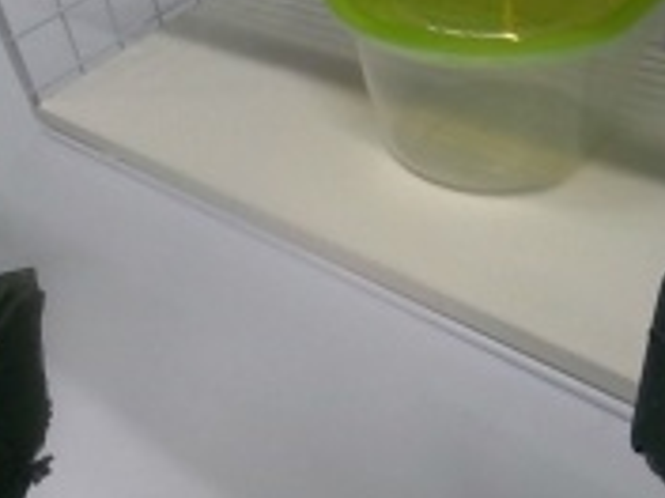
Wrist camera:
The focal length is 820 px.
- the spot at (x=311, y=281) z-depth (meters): 0.275
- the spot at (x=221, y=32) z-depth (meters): 0.387
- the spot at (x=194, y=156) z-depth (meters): 0.313
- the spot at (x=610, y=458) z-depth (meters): 0.214
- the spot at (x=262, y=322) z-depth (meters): 0.263
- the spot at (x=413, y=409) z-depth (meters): 0.231
